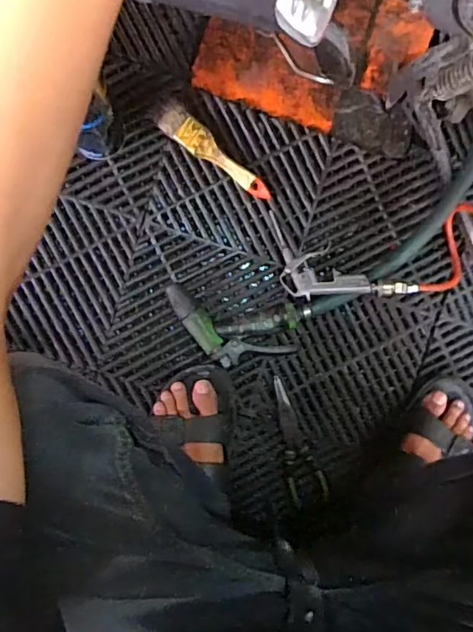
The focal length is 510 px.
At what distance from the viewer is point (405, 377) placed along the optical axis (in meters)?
0.68

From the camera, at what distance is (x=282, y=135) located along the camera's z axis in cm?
65.9

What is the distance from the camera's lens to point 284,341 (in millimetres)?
669

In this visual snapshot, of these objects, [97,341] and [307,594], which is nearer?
[307,594]

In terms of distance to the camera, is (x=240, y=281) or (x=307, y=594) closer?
(x=307, y=594)

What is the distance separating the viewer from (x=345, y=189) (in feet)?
2.21

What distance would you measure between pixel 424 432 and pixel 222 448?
0.875ft

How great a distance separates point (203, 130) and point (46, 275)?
0.27m

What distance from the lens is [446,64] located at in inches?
23.06

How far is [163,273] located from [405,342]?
0.33m

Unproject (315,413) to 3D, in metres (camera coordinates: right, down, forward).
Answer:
(0.105, 0.129, 0.678)

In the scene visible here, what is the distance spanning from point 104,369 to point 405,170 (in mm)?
465

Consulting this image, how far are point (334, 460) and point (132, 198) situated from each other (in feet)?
1.41

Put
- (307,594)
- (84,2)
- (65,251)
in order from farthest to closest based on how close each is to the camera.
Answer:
(65,251) → (307,594) → (84,2)

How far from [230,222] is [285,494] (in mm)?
359

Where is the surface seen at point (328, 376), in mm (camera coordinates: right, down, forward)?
(123, 81, 680)

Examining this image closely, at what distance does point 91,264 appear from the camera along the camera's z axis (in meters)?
0.65

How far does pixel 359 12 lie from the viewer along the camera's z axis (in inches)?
26.13

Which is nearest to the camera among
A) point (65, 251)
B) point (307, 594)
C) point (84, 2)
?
point (84, 2)

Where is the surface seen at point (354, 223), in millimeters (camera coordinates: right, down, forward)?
(156, -122, 681)

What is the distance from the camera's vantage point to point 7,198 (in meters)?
0.20

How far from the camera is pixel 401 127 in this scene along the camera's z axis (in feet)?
2.19

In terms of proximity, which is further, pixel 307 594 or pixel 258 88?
pixel 258 88
